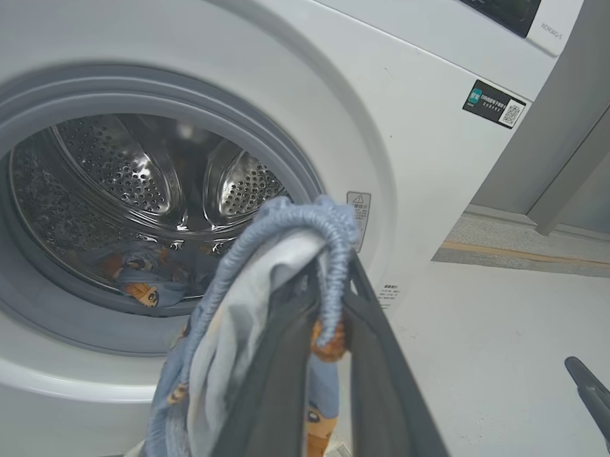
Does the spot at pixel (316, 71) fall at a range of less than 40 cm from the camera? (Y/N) Y
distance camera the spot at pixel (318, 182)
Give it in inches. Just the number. 11.5
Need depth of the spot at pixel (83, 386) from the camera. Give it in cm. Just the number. 41.5
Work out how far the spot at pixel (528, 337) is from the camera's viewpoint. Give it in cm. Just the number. 107.6
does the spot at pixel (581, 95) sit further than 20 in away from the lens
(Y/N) Y
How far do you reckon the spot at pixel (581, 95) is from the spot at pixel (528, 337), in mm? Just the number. 976
